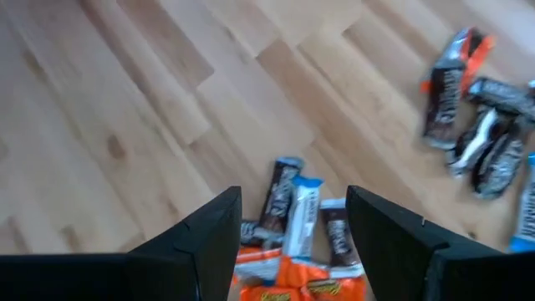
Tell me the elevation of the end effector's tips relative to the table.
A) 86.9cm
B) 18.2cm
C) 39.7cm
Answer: B
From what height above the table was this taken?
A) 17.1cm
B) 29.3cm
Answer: B
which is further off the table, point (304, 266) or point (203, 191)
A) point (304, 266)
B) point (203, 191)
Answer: A
